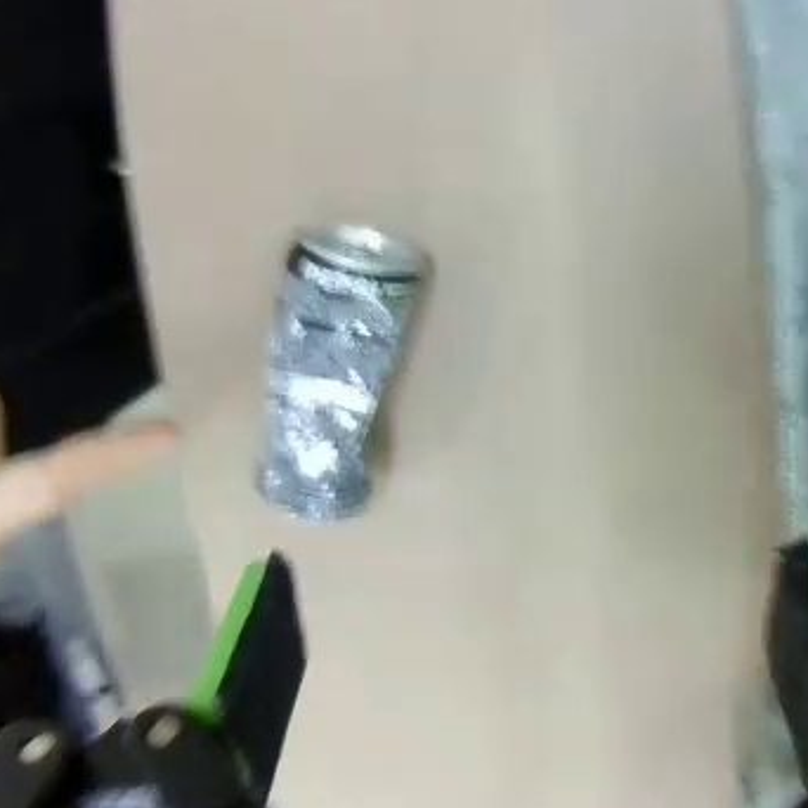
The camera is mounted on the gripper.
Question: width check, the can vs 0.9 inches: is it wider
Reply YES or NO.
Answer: YES.

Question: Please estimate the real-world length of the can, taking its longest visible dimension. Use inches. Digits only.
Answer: 4.7

